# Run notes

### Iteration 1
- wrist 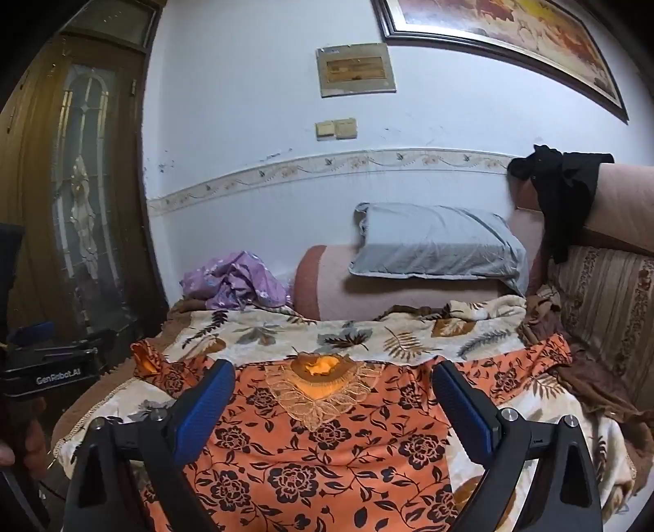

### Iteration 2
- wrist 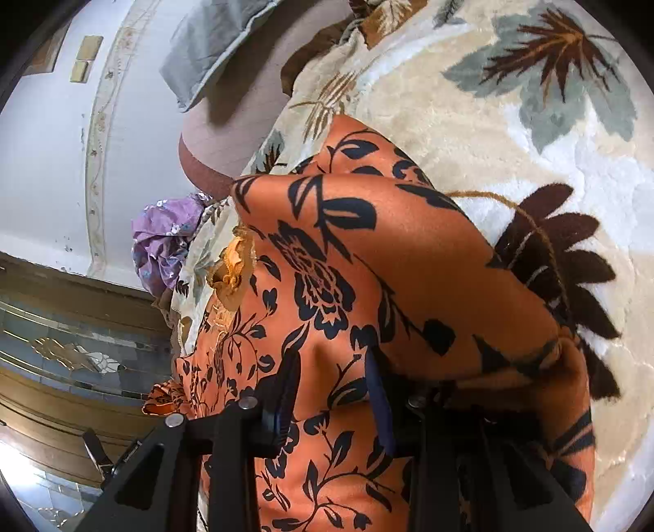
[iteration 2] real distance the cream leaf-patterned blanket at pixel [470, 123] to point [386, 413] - 5.3 in
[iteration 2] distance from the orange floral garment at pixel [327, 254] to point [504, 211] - 3.1 in
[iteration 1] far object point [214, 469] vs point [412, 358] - point [412, 358]
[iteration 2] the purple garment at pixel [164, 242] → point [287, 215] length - 23.2 in
